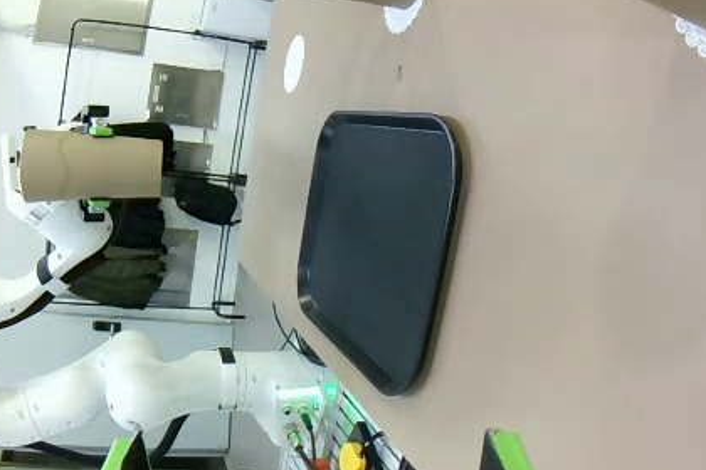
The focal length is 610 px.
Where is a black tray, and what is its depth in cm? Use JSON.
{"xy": [385, 188], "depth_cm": 62.4}
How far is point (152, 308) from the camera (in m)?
4.481
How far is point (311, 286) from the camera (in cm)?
80.9
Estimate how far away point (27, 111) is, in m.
3.884
